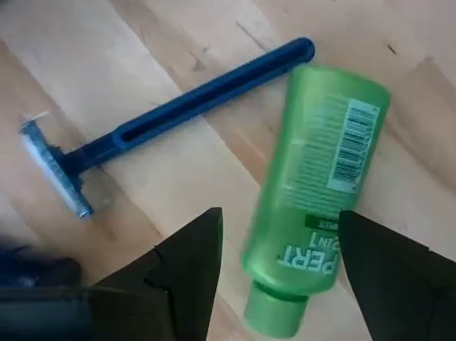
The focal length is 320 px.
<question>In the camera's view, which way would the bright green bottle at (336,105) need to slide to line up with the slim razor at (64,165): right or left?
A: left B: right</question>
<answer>A: left</answer>
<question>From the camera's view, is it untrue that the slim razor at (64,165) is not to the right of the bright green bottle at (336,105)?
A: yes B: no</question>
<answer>B: no</answer>
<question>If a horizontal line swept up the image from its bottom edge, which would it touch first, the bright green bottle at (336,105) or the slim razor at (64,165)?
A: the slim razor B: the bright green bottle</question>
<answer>A: the slim razor</answer>
